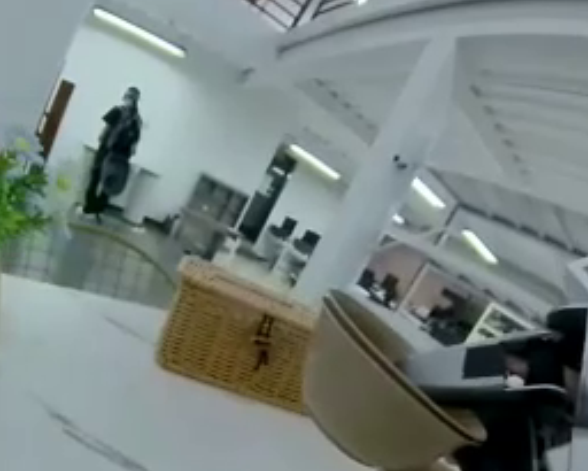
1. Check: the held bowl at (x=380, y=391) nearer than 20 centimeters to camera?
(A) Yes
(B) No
A
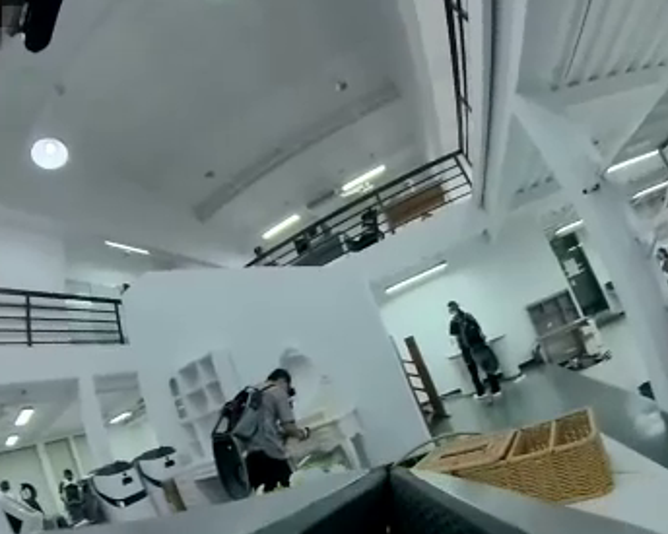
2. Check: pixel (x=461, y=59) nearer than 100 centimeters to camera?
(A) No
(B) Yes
A
